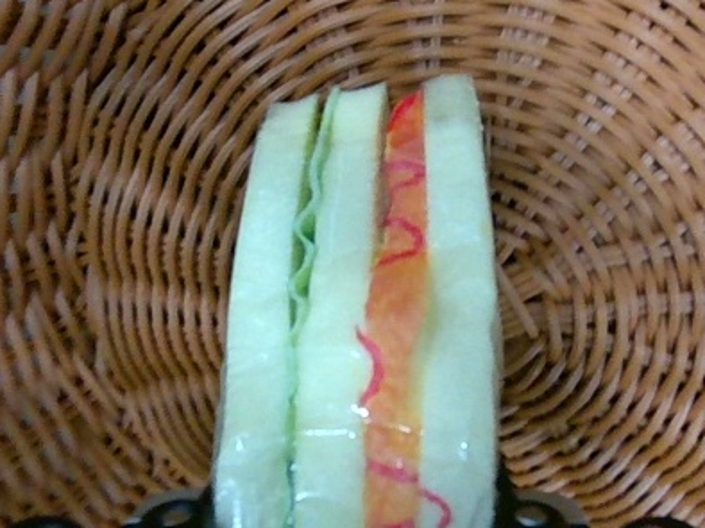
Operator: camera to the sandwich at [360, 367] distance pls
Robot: about 0.120 meters
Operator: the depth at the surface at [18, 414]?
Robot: about 0.200 meters
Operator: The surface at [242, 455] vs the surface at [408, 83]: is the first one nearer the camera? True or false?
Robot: true
